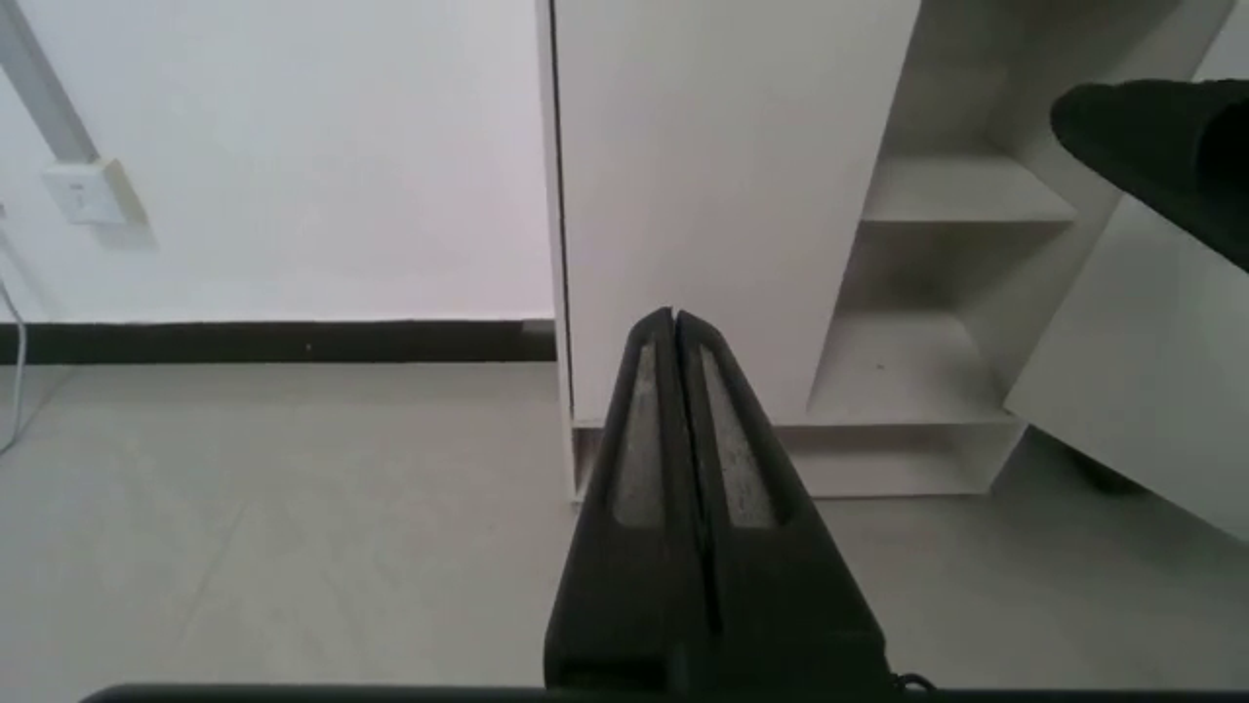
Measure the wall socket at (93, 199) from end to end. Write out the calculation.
Real size: about 6.7 cm
Opposite edges: (93, 163), (93, 223)
Size in pixels = 223 - 163 = 60 px
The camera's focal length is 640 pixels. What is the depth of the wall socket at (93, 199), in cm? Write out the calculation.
Depth = focal length * real size / size in pixels = 640 * 6.7 / 60 = 71.5 cm
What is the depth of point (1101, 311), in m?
0.522
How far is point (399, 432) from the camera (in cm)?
75.8
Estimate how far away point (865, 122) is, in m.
0.435
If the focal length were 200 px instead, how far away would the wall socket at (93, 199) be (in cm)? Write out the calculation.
Depth = focal length * real size / size in pixels = 200 * 6.7 / 60 = 22.3 cm
